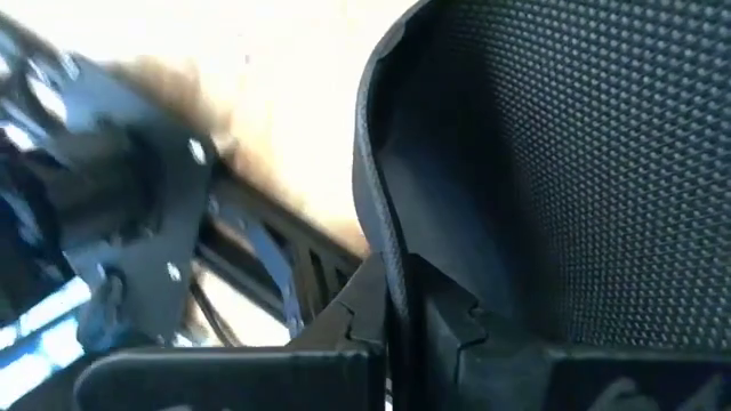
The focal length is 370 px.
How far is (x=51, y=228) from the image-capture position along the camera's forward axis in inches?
7.31

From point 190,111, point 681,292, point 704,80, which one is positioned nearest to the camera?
point 704,80

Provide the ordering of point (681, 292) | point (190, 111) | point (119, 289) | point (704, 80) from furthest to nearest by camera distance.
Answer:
point (119, 289) > point (190, 111) > point (681, 292) > point (704, 80)

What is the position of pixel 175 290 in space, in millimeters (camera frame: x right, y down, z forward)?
(-135, 57, 257)

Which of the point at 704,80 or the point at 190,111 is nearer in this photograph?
the point at 704,80

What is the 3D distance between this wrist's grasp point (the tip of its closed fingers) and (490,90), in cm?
8.4

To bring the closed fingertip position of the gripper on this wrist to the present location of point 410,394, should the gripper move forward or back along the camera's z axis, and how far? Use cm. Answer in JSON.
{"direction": "back", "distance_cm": 3.0}

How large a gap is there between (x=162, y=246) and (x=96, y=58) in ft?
0.404

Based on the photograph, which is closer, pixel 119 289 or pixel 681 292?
pixel 681 292

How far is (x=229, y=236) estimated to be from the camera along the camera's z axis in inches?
9.53

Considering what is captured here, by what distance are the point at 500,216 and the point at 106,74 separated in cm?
23.0

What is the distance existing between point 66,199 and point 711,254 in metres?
0.283

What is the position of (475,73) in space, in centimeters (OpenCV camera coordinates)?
(4.2, -5.3, 14.4)

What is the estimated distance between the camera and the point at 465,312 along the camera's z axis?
69 mm

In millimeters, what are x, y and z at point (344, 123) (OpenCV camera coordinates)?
(-12, -42, 184)

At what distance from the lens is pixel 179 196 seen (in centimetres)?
22.3

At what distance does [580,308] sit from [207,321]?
24.1 cm

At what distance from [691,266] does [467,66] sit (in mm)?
114

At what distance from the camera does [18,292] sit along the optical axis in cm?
15.3

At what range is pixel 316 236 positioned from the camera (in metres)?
0.212

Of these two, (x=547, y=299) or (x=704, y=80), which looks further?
(x=547, y=299)

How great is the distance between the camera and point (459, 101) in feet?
0.490

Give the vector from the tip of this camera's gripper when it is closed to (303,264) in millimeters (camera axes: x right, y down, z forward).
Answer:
(-46, 12, 96)

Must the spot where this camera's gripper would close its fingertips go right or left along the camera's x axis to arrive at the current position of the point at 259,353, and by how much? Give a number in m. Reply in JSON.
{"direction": "left", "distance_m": 0.020}

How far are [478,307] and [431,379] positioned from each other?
17 millimetres

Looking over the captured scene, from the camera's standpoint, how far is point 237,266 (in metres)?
0.237

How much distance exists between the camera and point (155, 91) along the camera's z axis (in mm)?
220
